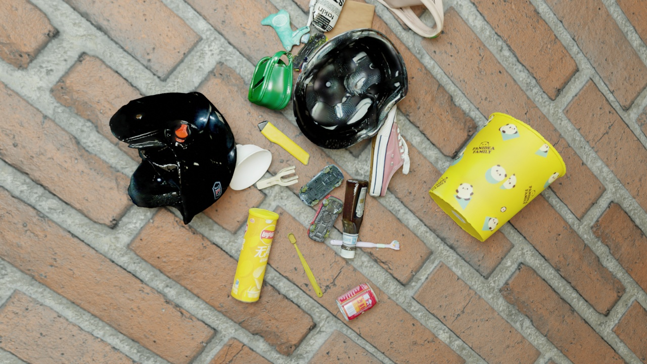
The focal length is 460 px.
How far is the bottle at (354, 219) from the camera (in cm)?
114.8
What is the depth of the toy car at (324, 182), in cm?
113.3
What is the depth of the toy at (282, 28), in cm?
105.0
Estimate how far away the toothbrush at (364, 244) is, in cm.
120.0
